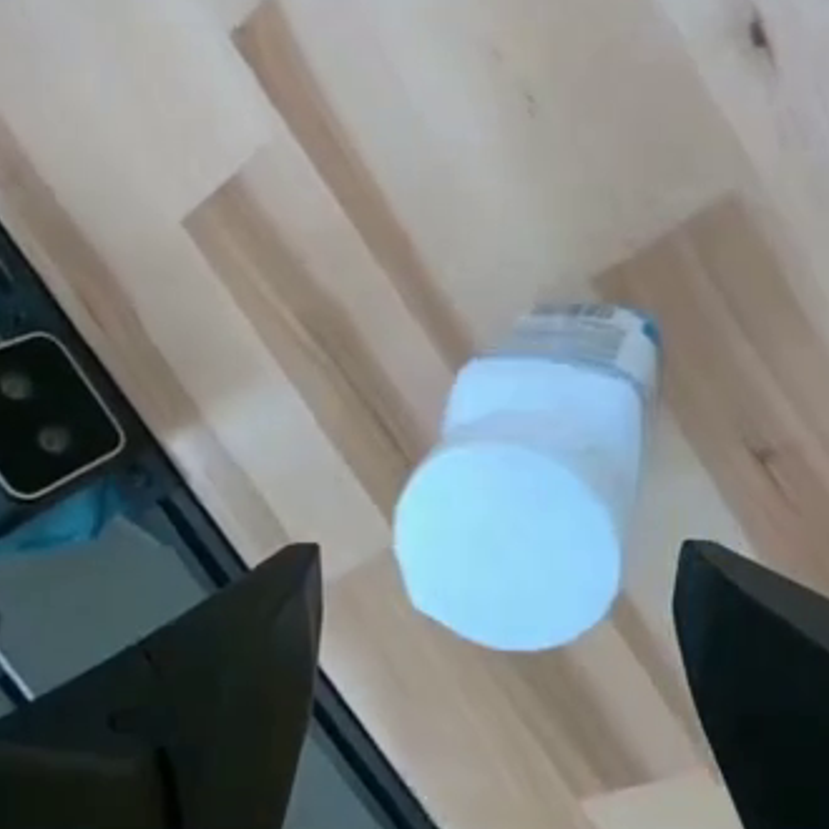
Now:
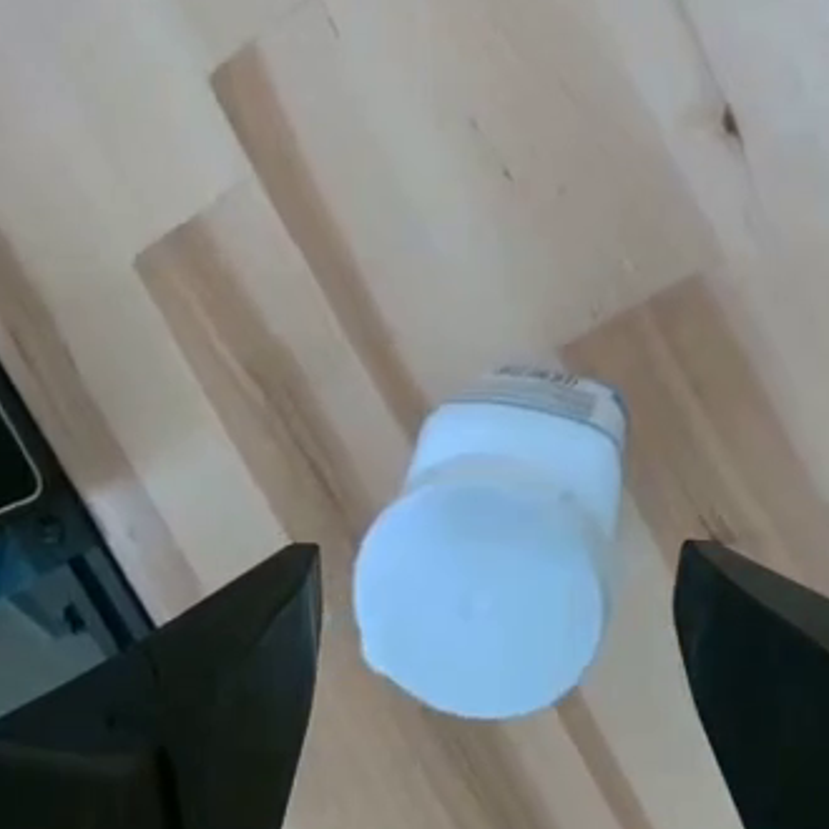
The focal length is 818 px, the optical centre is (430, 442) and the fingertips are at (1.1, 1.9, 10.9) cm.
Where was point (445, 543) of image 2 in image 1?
[477, 499]
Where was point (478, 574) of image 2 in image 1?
[508, 525]
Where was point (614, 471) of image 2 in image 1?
[637, 415]
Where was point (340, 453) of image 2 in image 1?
[393, 394]
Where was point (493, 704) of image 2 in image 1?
[535, 636]
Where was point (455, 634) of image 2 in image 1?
[491, 579]
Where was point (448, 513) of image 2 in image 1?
[478, 472]
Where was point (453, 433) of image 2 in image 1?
[485, 389]
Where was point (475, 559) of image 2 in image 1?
[505, 513]
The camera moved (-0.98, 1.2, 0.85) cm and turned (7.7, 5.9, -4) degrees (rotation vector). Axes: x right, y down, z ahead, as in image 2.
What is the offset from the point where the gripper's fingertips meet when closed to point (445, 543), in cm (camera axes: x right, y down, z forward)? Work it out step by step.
Same point in image 1: (477, 499)
Lens distortion: small
With the camera's turn undone = (477, 499) rotated by (-7.7, -5.9, 4) degrees = (385, 611)
Disparity in y = 611 - 543 = 68 px
Pixels from centre = 611 - 442 = 169 px
Depth = (focal length · move down - pixels from centre · move ahead) / disparity = (818 · 1.2 - 169 · 0.85) / 68 = (981.6 - 143.65) / 68 = 837.95 / 68 = 12.3 cm
Right of the camera = (x - centre x) · depth / focal length = (445 - 430) · 12.3 / 818 = 0.2 cm
Down from the camera = (y - centre y) · depth / focal length = (543 - 442) · 12.3 / 818 = 1.5 cm
Offset = (right, down, depth) - fingertips = (0.2, 1.5, 12.3) - (1.1, 1.9, 10.9) = (-0.9, -0.4, 1.4) cm
Would closing now pinch that exact spot? maybe
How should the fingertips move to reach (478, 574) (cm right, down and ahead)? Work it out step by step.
Same point in image 1: (508, 525)
Lens distortion: small
With the camera's turn undone = (508, 525) rotated by (-7.7, -5.9, 4) degrees = (414, 640)
Disparity in y = 640 - 574 = 66 px
Pixels from centre = 640 - 442 = 198 px
Depth = (focal length · move down - pixels from centre · move ahead) / disparity = (818 · 1.2 - 198 · 0.85) / 66 = (981.6 - 168.3) / 66 = 813.3 / 66 = 12.3 cm
Right of the camera = (x - centre x) · depth / focal length = (478 - 430) · 12.3 / 818 = 0.7 cm
Down from the camera = (y - centre y) · depth / focal length = (574 - 442) · 12.3 / 818 = 2.0 cm
Offset = (right, down, depth) - fingertips = (0.7, 2.0, 12.3) - (1.1, 1.9, 10.9) = (-0.4, 0.1, 1.4) cm
Would closing now pinch that exact spot? maybe
